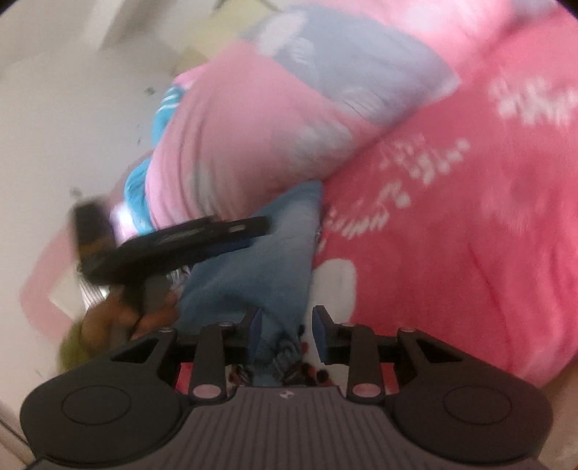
depth reading for the cloth at (264, 260) = 23.6 cm.
depth reading for the quilt at (289, 117) = 34.5 cm.
depth reading for point (256, 169) = 39.2 cm.
